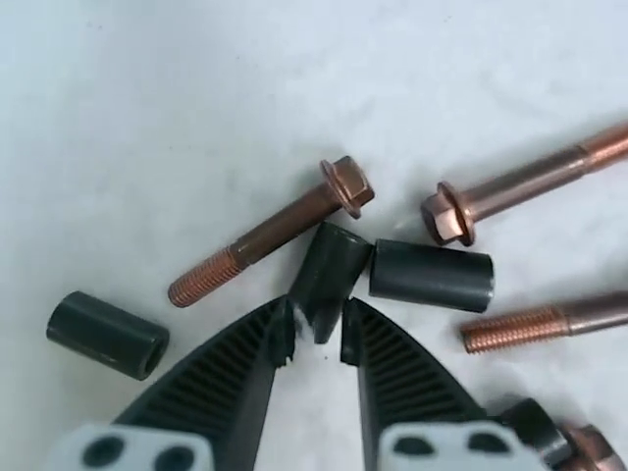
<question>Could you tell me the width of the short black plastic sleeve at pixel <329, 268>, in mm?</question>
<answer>Looks like 16 mm.</answer>
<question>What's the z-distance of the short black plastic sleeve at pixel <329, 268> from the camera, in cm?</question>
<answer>Close to 12.6 cm.</answer>
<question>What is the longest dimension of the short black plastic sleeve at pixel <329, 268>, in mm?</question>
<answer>Maybe 29 mm.</answer>
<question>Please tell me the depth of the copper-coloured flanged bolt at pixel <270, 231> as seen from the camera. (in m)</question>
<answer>It's roughly 0.130 m from the lens.</answer>
